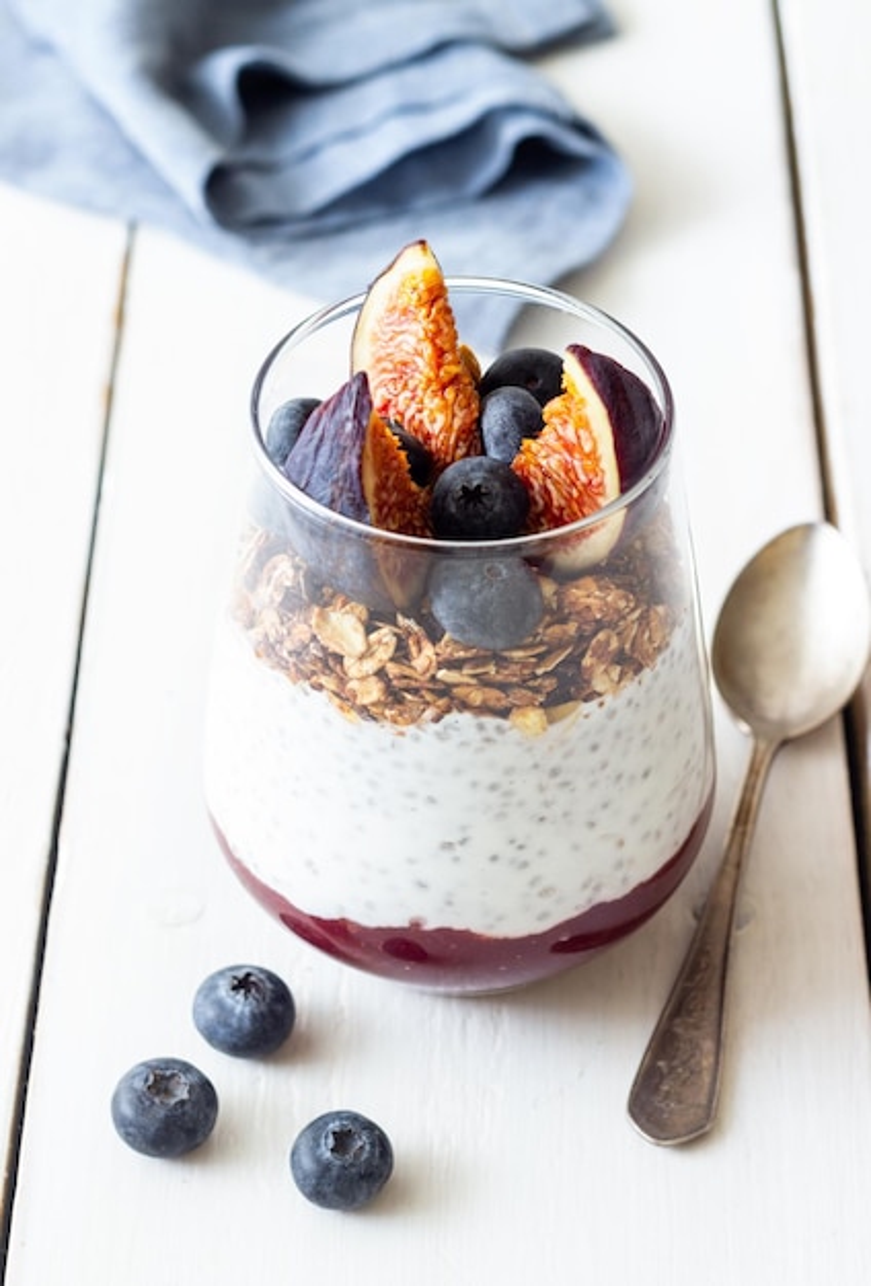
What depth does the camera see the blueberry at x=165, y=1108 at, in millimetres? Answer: Somewhere near 463 mm.
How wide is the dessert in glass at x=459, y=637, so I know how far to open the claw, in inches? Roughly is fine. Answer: Looks like 3 in.
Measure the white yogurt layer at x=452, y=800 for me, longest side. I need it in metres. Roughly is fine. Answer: Somewhere around 0.08 m.
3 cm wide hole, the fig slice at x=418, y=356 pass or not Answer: Yes
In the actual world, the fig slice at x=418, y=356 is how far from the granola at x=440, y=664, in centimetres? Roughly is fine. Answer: Roughly 6 cm.
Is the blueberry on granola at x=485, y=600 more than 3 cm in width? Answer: No
